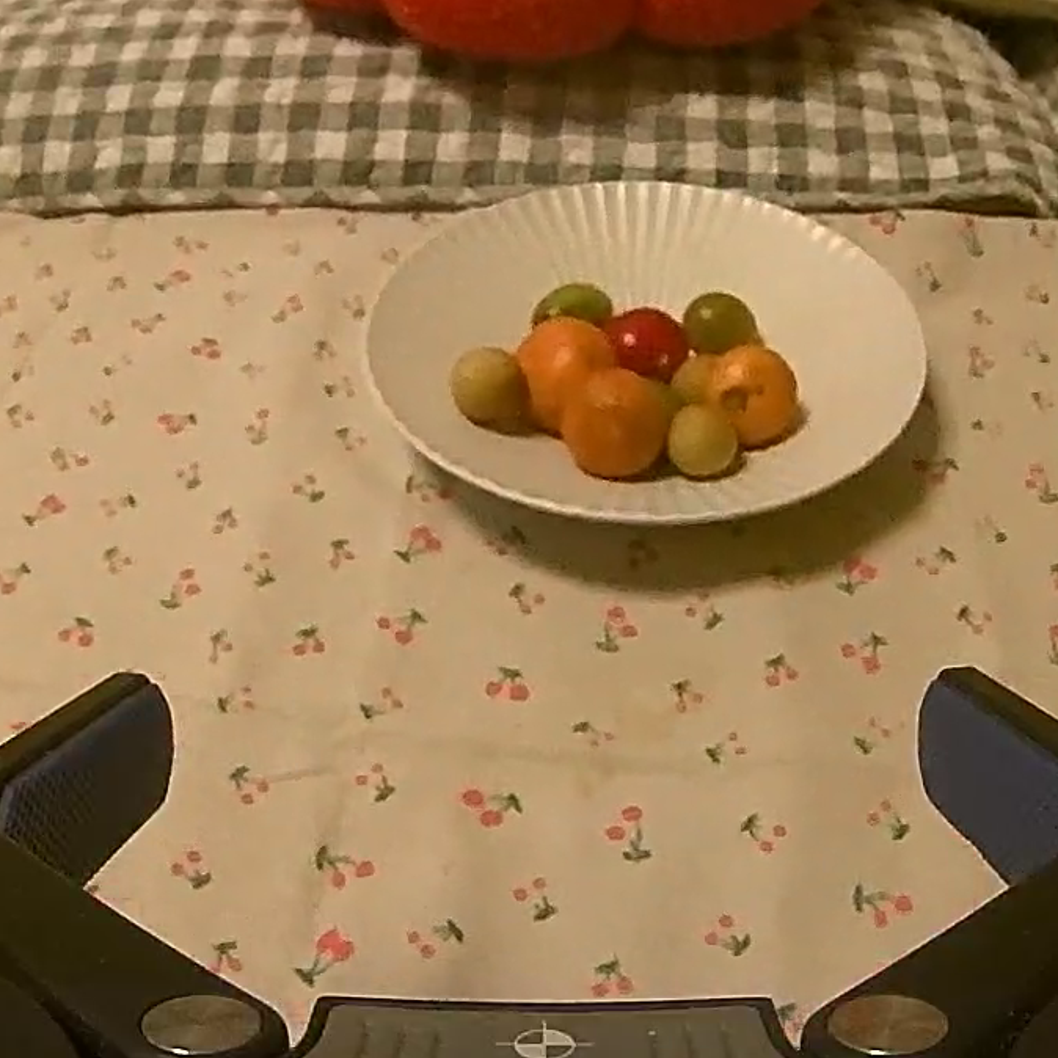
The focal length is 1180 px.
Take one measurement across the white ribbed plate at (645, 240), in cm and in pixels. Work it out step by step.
Actual size ~ 21.0 cm
Edge pixels: (366, 353), (925, 353)
Size in pixels = 925 - 366 = 559 px
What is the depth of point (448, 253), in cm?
48.7
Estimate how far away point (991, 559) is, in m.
0.396
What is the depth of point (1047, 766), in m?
0.098
